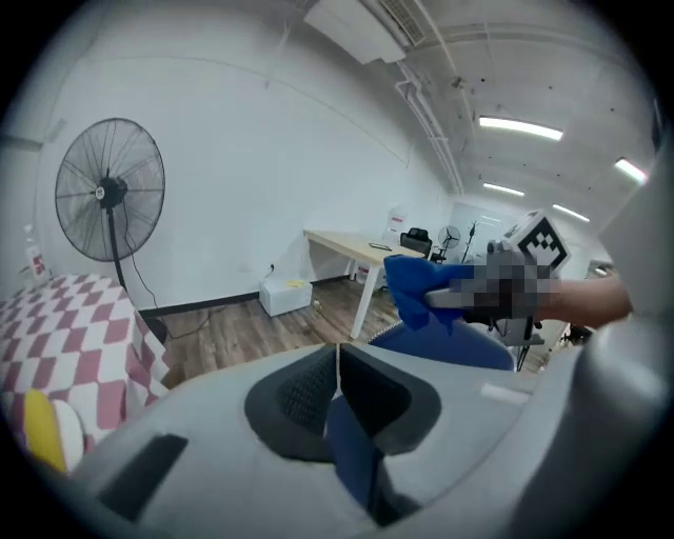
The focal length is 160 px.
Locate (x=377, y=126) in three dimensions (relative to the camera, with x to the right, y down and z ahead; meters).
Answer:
(0.586, -1.996, 1.846)

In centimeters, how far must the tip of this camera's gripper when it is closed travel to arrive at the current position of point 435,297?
14.5

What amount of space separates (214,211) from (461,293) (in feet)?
5.171

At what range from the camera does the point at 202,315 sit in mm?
1177

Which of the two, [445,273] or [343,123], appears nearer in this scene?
[445,273]

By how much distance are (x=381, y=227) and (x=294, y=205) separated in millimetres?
1750

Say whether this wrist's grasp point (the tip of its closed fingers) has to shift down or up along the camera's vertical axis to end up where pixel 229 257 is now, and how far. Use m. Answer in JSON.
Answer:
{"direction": "up", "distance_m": 0.113}

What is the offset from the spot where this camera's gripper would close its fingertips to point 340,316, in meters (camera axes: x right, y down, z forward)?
(0.029, 0.513, 1.545)

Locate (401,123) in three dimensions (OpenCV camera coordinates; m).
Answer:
(1.135, -2.471, 2.134)

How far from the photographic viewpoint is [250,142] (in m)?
1.050

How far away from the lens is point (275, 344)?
112.7 cm

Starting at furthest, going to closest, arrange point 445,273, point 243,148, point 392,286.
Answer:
point 243,148 > point 392,286 > point 445,273

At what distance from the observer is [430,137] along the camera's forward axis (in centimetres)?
225.1

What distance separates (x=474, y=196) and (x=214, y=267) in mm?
7542

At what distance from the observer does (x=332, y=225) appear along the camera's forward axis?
2013mm

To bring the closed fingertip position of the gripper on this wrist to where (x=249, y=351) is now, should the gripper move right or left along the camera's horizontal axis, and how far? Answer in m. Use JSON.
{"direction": "left", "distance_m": 0.661}

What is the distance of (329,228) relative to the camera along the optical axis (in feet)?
6.549

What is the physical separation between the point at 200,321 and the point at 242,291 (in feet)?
1.685

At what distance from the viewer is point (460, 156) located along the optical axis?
3387mm

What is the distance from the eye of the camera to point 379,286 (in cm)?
251.7

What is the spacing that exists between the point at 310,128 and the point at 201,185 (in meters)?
1.162

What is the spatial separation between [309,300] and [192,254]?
1.217 meters

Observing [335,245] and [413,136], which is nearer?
[335,245]

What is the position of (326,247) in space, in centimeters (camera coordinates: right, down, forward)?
(-13.6, -21.2, 209.0)

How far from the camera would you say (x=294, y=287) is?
151.7 centimetres

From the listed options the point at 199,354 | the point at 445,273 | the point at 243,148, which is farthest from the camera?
the point at 243,148
